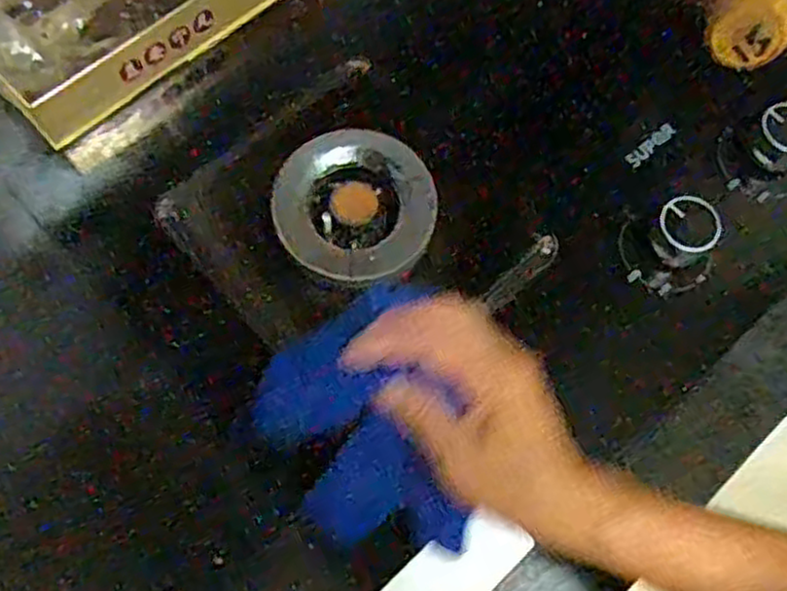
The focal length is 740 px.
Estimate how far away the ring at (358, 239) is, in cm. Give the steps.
Edge pixels: (270, 208), (438, 208)
Actual size ≈ 10.7 cm
Size in pixels = 438 - 270 = 168 px
Distance = focal length * actual size / size in pixels = 740 * 10.7 / 168 = 47.1 cm
